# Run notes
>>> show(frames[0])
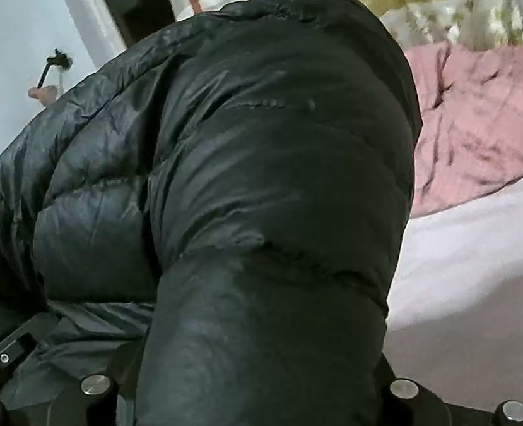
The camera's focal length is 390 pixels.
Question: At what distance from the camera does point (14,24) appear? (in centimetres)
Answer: 174.9

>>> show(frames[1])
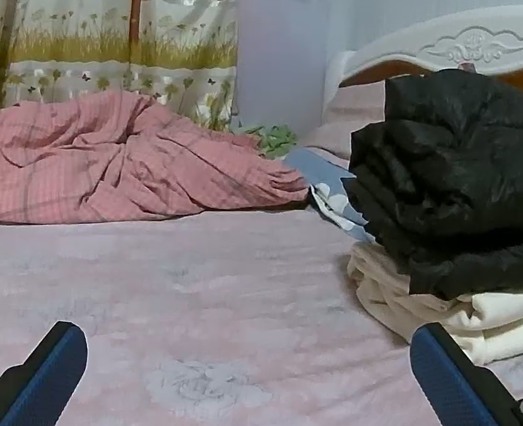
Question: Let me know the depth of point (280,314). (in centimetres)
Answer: 37.1

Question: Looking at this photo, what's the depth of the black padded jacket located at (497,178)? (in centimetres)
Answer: 24.4

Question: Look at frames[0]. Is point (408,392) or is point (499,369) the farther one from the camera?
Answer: point (499,369)

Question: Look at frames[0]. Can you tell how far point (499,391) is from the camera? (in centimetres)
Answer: 25.8

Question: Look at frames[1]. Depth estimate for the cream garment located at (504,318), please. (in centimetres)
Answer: 27.0

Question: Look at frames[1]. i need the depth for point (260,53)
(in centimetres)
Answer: 141.0

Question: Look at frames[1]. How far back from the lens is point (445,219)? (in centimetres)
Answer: 25.2

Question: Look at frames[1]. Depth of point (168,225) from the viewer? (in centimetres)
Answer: 58.5

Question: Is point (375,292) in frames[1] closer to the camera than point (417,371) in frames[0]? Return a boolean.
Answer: false

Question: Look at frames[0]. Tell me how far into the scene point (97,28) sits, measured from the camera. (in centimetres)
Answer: 175.4

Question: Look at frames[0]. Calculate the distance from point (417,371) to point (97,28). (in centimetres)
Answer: 207.5

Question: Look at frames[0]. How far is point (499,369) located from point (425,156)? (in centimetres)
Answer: 40.6

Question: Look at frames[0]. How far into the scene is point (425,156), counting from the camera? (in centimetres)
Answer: 60.6

